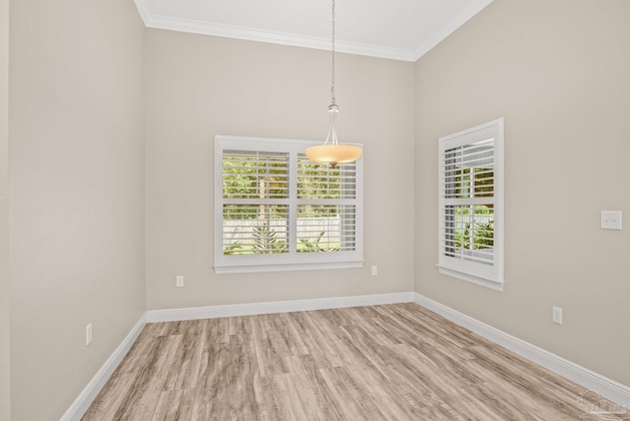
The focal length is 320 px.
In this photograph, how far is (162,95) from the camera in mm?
3457

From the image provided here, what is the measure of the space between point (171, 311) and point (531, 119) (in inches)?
153

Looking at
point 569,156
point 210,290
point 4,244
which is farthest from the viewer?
point 210,290

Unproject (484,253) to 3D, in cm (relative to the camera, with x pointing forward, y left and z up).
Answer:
(310, -161, -41)

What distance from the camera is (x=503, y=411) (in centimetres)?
197

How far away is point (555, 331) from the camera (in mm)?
2458

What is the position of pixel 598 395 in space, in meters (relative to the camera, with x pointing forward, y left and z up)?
(2.14, -1.86, -1.21)

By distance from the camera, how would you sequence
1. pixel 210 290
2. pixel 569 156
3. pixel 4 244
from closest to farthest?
pixel 4 244, pixel 569 156, pixel 210 290

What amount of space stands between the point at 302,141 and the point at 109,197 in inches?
82.7

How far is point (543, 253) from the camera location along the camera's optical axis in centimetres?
256

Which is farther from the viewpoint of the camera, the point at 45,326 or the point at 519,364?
the point at 519,364

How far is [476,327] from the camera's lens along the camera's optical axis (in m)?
3.19

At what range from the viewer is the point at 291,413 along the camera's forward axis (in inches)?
76.5

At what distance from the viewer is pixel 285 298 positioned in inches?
150

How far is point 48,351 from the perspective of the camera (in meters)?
1.57

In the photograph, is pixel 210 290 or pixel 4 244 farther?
pixel 210 290

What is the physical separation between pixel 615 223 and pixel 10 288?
3.23 meters

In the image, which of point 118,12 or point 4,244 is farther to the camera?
point 118,12

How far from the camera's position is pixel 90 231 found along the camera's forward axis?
2.07 m

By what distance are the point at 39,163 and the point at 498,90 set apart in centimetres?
341

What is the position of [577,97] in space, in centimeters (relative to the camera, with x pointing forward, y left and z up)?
(229, -185, 80)

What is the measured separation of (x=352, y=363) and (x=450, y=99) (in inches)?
114

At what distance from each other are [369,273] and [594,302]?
2265 mm
